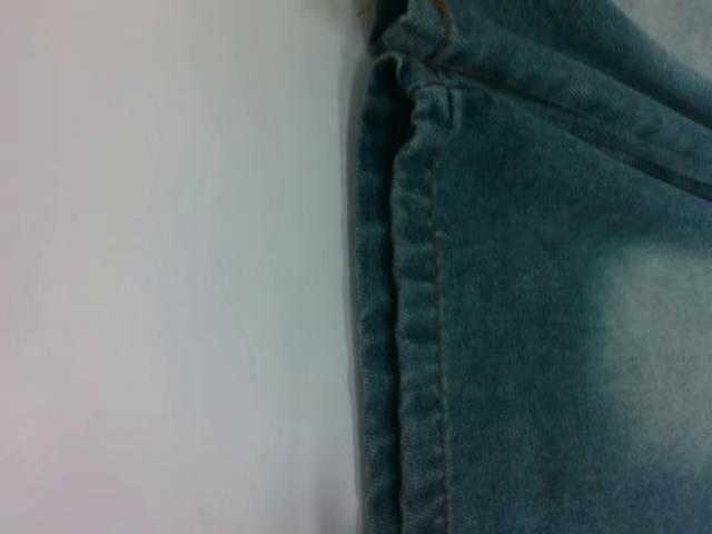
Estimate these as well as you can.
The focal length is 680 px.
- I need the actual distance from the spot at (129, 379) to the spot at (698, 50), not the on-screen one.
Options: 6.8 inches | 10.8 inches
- 10.8 inches
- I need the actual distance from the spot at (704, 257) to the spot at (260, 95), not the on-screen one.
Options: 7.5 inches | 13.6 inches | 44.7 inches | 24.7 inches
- 7.5 inches
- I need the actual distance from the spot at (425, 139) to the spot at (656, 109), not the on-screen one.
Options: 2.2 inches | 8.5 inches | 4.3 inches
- 4.3 inches
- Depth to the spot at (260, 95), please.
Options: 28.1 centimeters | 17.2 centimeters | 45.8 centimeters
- 17.2 centimeters
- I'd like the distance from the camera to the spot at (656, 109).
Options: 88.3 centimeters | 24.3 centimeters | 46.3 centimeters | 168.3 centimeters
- 24.3 centimeters
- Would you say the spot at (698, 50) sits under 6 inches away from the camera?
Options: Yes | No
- No
